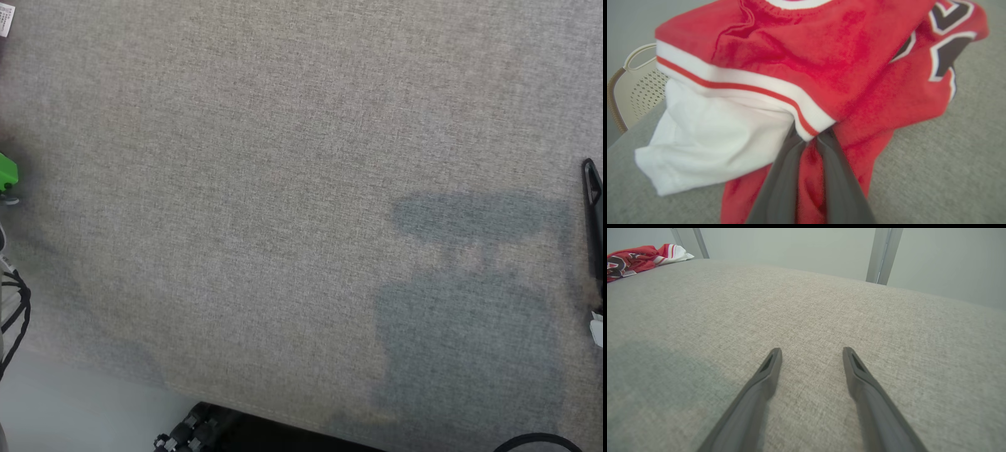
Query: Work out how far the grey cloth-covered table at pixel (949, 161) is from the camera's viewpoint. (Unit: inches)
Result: 3.5
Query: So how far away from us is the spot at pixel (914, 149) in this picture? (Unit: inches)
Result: 3.6
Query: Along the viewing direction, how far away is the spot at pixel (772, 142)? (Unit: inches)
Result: 3.4
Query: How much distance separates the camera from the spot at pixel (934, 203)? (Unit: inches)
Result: 3.1
